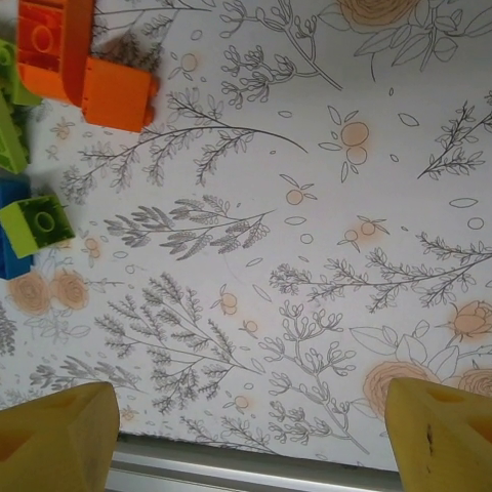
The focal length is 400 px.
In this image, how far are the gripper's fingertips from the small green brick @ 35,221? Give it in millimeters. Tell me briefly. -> Looks like 207 mm.
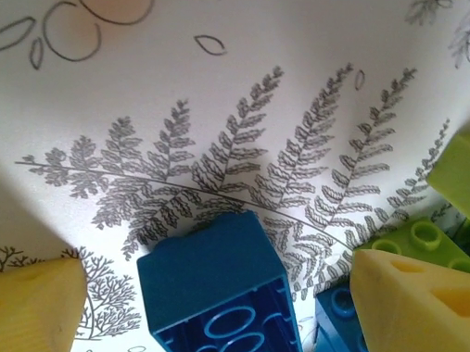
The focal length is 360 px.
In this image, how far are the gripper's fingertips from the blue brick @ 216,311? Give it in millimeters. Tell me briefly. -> Looks like 13 mm.
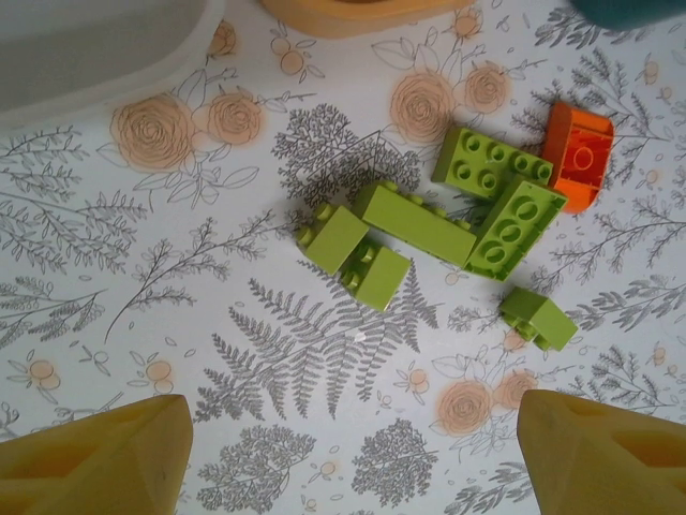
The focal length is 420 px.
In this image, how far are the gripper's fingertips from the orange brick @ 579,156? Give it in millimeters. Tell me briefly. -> Looks like 228 mm.
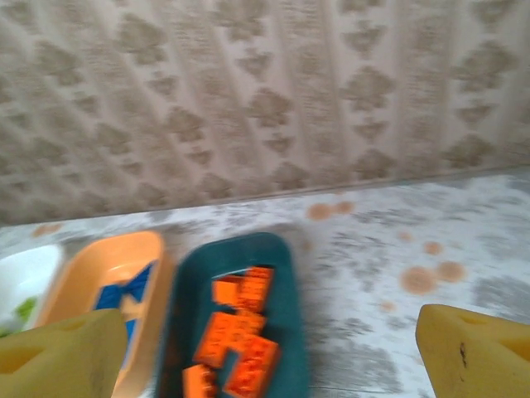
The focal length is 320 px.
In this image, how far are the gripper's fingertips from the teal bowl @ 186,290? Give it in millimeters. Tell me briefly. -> Looks like 377 mm.
